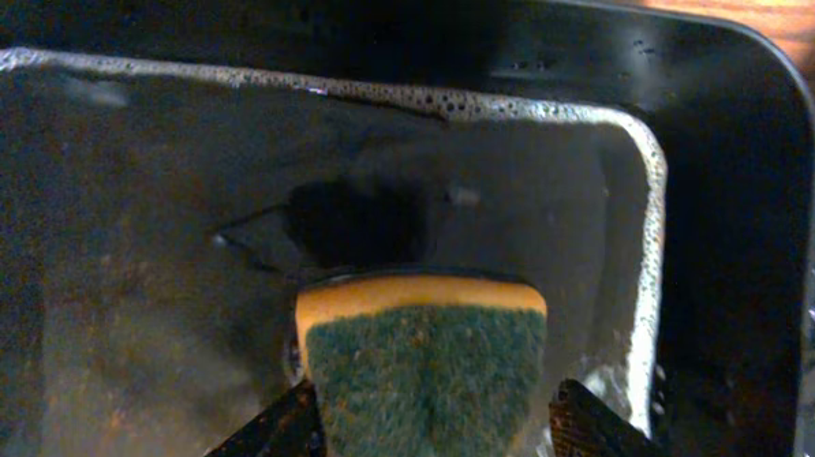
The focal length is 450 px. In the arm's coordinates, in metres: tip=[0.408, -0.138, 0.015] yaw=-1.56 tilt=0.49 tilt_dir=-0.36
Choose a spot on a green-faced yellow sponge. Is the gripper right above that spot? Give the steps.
Green-faced yellow sponge: at (425, 369)
Where the gripper would land: (435, 403)
Error right in the picture ≈ -0.004 m
Error up in the picture ≈ 0.012 m
Picture right, in the arm's axes = (cos(yaw), sin(yaw)) = (cos(-1.56), sin(-1.56)) = (0.011, -1.000)
Picture up, in the arm's axes = (-sin(yaw), cos(yaw)) = (1.000, 0.011)
Move = error right · picture right + error up · picture up = -0.004 · (0.011, -1.000) + 0.012 · (1.000, 0.011) = (0.012, 0.004) m
New position = tip + move = (0.408, -0.138) + (0.012, 0.004) = (0.420, -0.134) m
Distance to move = √(0.012² + 0.004²) = 0.013 m
Lined up (within 0.02 m)? 0.013 < 0.02, so yes
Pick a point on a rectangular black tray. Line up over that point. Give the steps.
Rectangular black tray: at (737, 164)
Where the gripper would land: (435, 403)
Error right in the picture ≈ 0.070 m
Error up in the picture ≈ 0.053 m
Picture right, in the arm's axes = (cos(yaw), sin(yaw)) = (cos(-1.56), sin(-1.56)) = (0.011, -1.000)
Picture up, in the arm's axes = (-sin(yaw), cos(yaw)) = (1.000, 0.011)
Move = error right · picture right + error up · picture up = 0.070 · (0.011, -1.000) + 0.053 · (1.000, 0.011) = (0.054, -0.069) m
New position = tip + move = (0.408, -0.138) + (0.054, -0.069) = (0.462, -0.207) m
Distance to move = √(0.054² + (-0.069)²) = 0.088 m
Already lined up (within 0.02 m)? 0.088 ≥ 0.02, so no
